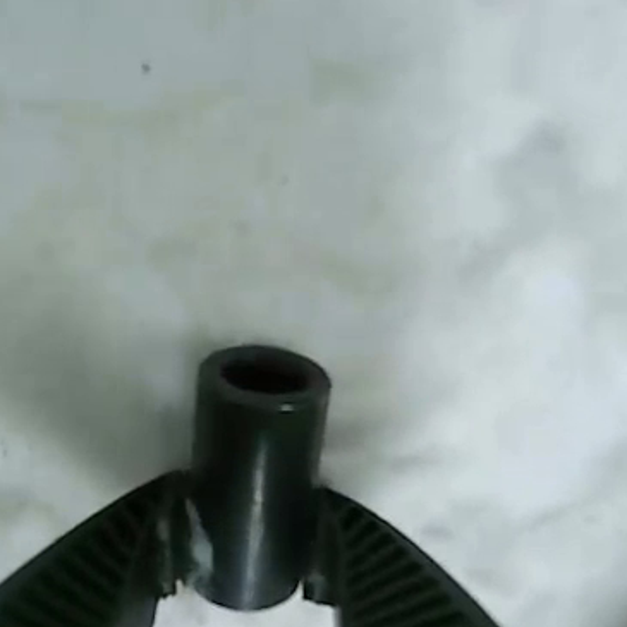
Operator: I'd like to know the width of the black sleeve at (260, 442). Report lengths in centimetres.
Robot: 1.7 centimetres
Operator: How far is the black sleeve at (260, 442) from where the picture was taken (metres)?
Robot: The black sleeve at (260, 442) sits about 0.097 metres away.
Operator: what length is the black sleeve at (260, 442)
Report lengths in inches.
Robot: My estimate is 1.5 inches.
